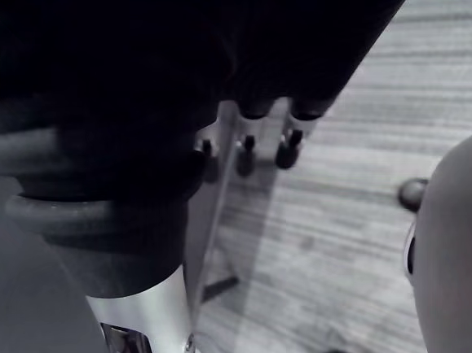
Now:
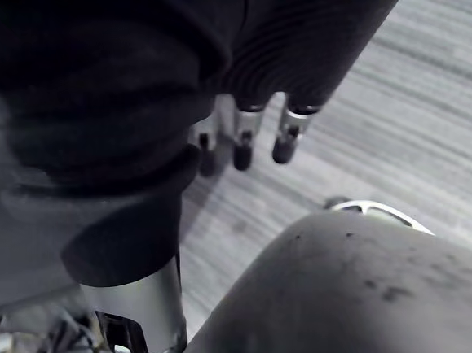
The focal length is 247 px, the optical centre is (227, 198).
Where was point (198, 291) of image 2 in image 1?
[284, 325]
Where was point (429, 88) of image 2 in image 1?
[463, 42]
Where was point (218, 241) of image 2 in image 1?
[290, 265]
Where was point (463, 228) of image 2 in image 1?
out of view
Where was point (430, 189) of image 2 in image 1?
out of view
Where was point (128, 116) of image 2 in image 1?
on the gripper
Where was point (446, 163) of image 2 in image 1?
out of view
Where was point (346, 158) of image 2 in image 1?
[401, 139]
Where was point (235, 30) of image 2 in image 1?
on the gripper
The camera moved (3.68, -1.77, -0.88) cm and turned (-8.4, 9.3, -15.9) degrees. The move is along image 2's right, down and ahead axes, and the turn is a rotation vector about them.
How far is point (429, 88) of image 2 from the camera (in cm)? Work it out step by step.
In image 1: (463, 42)
Lens distortion: too large to triangulate
Depth ≈ 50.5 cm
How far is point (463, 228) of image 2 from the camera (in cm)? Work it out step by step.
In image 1: out of view, so can't triangulate
Depth ≈ 47.2 cm
